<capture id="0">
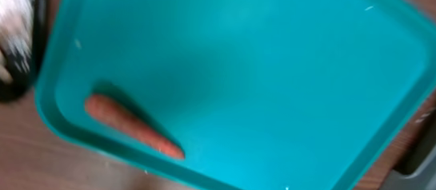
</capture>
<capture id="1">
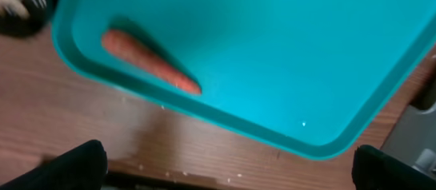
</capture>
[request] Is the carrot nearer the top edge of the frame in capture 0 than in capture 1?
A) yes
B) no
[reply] B
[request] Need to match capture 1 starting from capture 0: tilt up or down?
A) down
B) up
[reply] A
